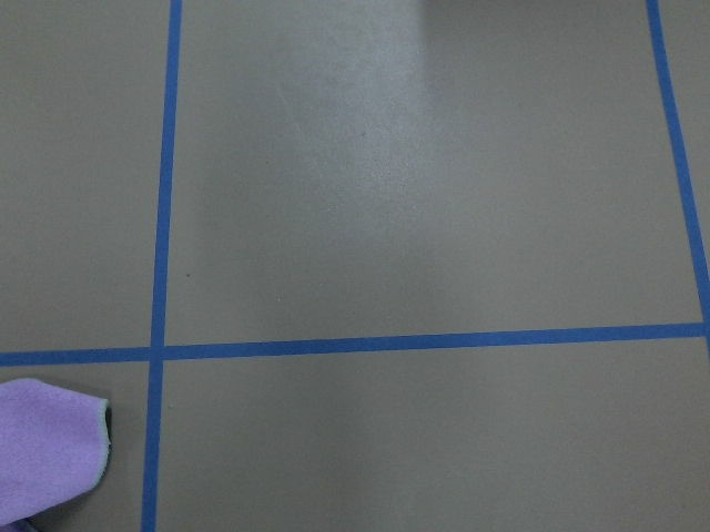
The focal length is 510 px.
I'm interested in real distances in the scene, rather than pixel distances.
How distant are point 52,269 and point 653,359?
44.5cm

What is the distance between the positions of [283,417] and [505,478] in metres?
0.157

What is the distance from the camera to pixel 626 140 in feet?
1.306

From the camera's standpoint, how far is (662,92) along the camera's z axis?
0.406 meters

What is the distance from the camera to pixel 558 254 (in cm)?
38.0

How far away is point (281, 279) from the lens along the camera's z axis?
14.98 inches

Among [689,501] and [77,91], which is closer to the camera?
[689,501]

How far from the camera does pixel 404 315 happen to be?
0.373 metres

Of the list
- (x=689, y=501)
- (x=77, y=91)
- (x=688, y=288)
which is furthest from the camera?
(x=77, y=91)

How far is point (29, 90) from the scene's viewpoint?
16.45 inches

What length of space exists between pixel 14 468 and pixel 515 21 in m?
0.493

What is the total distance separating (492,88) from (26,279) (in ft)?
1.275

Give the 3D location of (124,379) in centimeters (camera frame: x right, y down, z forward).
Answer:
(-16.6, 8.3, 36.8)

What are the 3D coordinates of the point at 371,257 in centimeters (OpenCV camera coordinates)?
(1.1, -0.5, 38.3)

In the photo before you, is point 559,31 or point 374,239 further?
point 559,31

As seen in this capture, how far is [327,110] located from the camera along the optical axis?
0.409 m

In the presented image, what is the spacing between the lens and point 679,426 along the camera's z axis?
1.159 feet

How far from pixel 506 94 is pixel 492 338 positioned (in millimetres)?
194

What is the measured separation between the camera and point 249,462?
35.4cm

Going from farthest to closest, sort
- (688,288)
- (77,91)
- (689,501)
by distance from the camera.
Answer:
(77,91), (688,288), (689,501)

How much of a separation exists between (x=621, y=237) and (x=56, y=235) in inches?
16.81

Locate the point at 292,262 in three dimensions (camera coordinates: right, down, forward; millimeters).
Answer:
(-48, -2, 383)

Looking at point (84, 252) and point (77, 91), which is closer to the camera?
point (84, 252)
